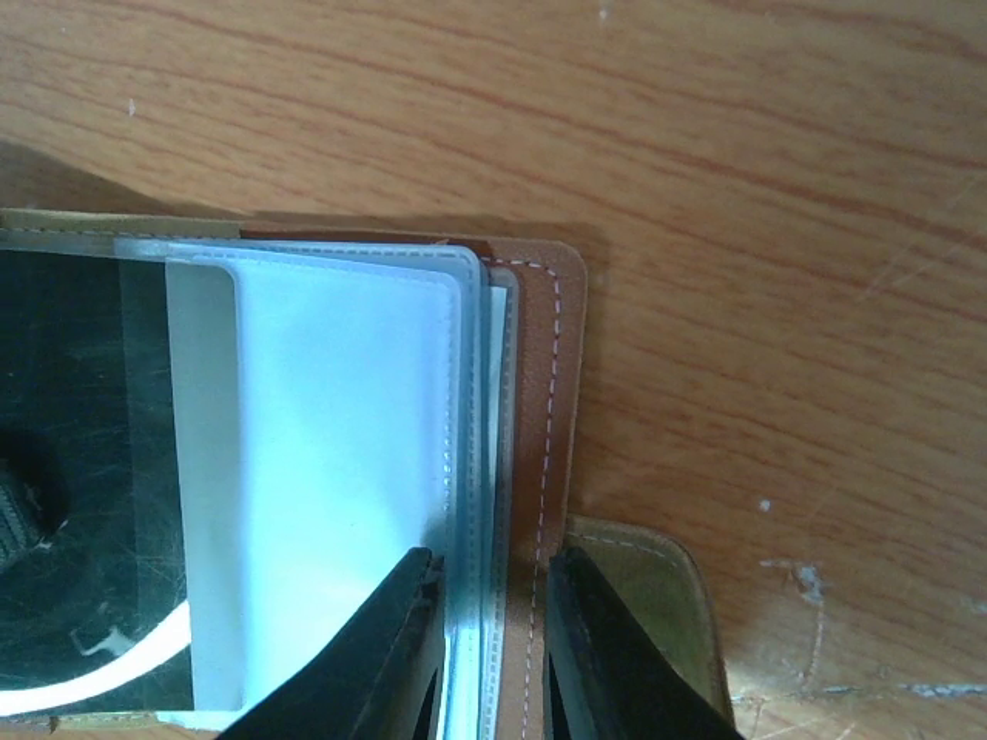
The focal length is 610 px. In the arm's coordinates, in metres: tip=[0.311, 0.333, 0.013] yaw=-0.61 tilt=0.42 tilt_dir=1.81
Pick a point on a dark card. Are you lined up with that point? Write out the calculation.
Dark card: at (77, 463)
Where the gripper would land: (502, 572)
Error right in the picture ≈ -0.074 m
Error up in the picture ≈ 0.014 m
Picture right, in the arm's axes = (cos(yaw), sin(yaw)) = (cos(-0.61), sin(-0.61)) = (0.820, -0.573)
Picture up, in the arm's axes = (-sin(yaw), cos(yaw)) = (0.573, 0.820)
Move = error right · picture right + error up · picture up = -0.074 · (0.820, -0.573) + 0.014 · (0.573, 0.820) = (-0.053, 0.054) m
Goal = tip + move = (0.311, 0.333) + (-0.053, 0.054) = (0.258, 0.387) m
Length of the move = √((-0.053)² + 0.054²) = 0.076 m
Lined up (within 0.02 m)? 0.076 ≥ 0.02, so no
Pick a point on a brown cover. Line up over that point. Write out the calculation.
Brown cover: at (542, 403)
Where the gripper would land: (502, 572)
Error right in the picture ≈ 0.006 m
Error up in the picture ≈ 0.028 m
Picture right, in the arm's axes = (cos(yaw), sin(yaw)) = (cos(-0.61), sin(-0.61)) = (0.820, -0.573)
Picture up, in the arm's axes = (-sin(yaw), cos(yaw)) = (0.573, 0.820)
Move = error right · picture right + error up · picture up = 0.006 · (0.820, -0.573) + 0.028 · (0.573, 0.820) = (0.021, 0.020) m
Goal = tip + move = (0.311, 0.333) + (0.021, 0.020) = (0.332, 0.353) m
Length of the move = √(0.021² + 0.020²) = 0.029 m
Lined up to begin with (within 0.02 m)? 0.029 ≥ 0.02, so no
